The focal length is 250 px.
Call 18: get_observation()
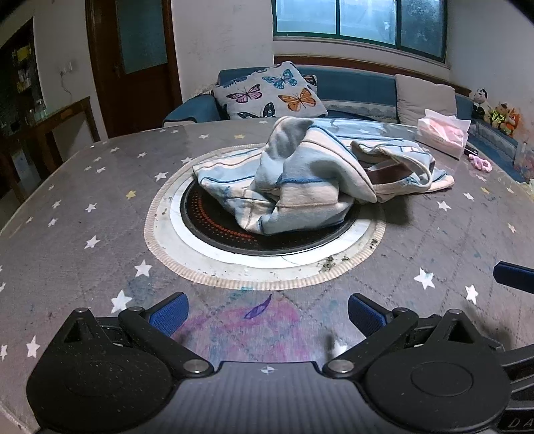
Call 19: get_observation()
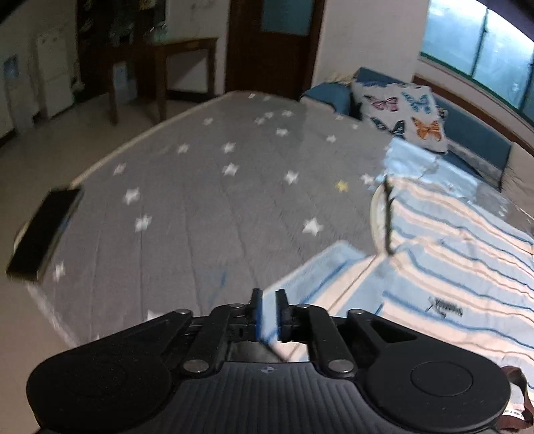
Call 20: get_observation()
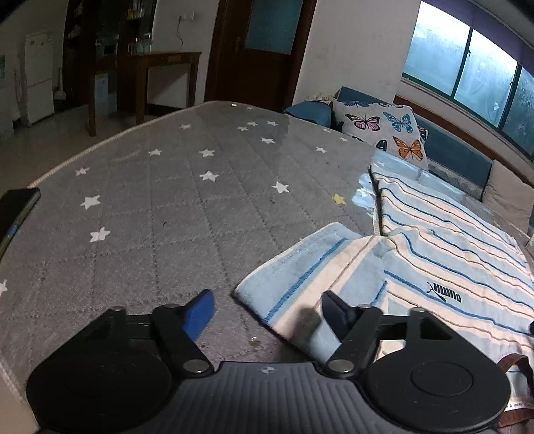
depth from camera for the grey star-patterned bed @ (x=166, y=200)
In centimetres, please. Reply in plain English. About 25.6 centimeters.
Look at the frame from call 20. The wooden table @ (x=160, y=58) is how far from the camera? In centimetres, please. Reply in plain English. About 143.6 centimeters.
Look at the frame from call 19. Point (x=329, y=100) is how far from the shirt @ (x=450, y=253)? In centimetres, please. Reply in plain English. It's about 111.6 centimeters.
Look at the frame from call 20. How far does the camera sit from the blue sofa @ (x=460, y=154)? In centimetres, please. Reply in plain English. About 141.0 centimeters.
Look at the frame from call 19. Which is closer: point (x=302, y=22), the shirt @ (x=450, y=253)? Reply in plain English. It looks like the shirt @ (x=450, y=253) is nearer.
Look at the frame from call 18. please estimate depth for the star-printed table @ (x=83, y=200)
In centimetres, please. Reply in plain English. It's 34.1 centimeters away.
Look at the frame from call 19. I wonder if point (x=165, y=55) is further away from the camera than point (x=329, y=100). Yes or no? Yes.
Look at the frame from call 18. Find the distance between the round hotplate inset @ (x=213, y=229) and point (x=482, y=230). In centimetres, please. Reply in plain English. Close to 35.5 centimeters.
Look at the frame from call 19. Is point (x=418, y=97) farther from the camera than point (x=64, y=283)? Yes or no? Yes.
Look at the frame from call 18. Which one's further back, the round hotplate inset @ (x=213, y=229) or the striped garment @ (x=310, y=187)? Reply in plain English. It would be the round hotplate inset.
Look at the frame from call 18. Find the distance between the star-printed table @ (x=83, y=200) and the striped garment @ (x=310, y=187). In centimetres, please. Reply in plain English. Best guess: 37.8 centimeters.
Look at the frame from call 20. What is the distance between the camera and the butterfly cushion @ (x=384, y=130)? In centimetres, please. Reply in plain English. It's 132.8 centimeters away.
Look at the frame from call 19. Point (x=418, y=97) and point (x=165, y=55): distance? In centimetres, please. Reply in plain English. 184.7 centimeters or so.
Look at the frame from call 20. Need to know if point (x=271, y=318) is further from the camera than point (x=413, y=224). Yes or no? No.
